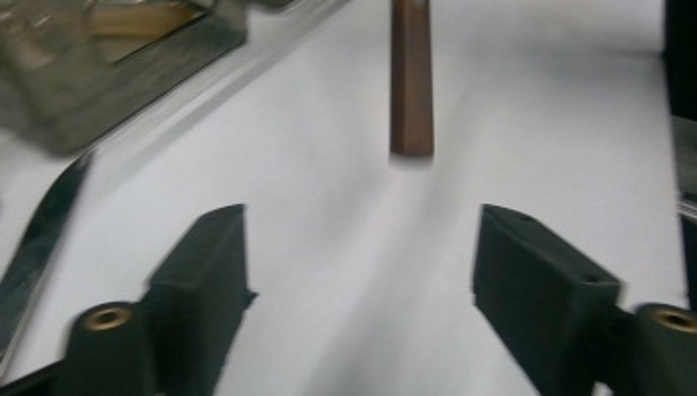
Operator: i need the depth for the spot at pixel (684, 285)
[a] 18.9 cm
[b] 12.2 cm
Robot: [a] 18.9 cm
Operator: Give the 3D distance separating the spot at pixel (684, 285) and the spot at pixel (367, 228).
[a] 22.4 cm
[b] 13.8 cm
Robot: [b] 13.8 cm
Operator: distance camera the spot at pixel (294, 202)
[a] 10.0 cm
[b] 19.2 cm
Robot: [b] 19.2 cm
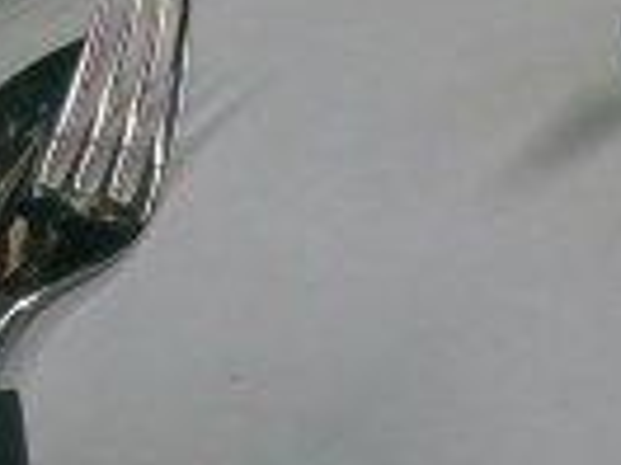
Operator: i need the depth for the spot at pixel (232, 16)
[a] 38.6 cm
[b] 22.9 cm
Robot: [b] 22.9 cm
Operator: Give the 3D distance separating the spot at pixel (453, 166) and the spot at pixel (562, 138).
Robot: 2.5 cm
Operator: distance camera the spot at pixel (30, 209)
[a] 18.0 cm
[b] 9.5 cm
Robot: [a] 18.0 cm
